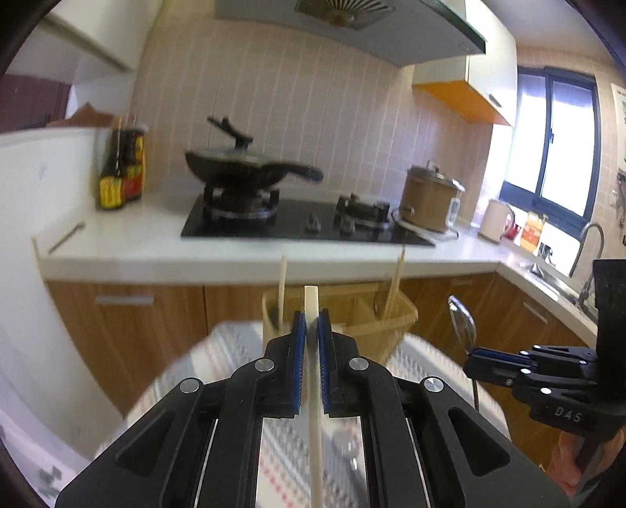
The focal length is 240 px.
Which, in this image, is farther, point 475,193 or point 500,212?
point 475,193

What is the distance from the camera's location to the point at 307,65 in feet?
2.449

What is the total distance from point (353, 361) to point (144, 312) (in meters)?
0.481

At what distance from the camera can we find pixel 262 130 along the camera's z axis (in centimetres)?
83.2

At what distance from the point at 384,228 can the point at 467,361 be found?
0.661 meters

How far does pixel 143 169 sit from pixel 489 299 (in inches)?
58.78

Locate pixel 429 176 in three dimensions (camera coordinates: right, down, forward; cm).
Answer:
(46.2, -32.5, 83.1)

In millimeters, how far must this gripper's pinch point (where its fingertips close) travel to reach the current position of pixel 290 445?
221

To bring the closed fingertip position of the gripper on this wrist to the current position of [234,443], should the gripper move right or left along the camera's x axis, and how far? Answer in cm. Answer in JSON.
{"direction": "left", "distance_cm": 2.0}

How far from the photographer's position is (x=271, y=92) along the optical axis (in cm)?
76.8

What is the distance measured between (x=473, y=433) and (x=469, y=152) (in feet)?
5.281

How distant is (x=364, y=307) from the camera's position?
0.324 metres

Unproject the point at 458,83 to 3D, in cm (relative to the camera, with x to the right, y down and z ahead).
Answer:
(61.9, -74.8, 67.0)

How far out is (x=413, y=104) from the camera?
96.4 cm

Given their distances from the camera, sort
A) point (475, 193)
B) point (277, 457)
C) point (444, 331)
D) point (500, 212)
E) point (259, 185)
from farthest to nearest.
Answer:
point (475, 193)
point (500, 212)
point (444, 331)
point (259, 185)
point (277, 457)

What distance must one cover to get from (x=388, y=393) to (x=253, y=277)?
0.391 metres

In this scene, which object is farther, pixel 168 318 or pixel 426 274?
pixel 426 274

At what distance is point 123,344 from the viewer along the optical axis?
40.5cm

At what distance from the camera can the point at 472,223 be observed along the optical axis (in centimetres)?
121.5

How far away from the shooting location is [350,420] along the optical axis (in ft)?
0.905

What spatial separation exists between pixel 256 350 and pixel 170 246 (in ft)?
0.820

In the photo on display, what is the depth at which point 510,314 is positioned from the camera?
0.722 metres

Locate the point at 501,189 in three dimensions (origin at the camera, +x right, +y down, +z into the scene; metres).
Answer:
(1.245, -0.459, 1.179)

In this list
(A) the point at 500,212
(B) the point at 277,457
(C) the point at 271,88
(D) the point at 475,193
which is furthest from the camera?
(D) the point at 475,193

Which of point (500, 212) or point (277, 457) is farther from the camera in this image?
point (500, 212)

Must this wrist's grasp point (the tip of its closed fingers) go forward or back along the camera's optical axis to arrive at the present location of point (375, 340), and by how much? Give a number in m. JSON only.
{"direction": "forward", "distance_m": 0.135}

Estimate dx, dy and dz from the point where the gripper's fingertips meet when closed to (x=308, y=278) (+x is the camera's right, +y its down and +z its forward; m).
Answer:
(-0.008, 0.004, 0.344)
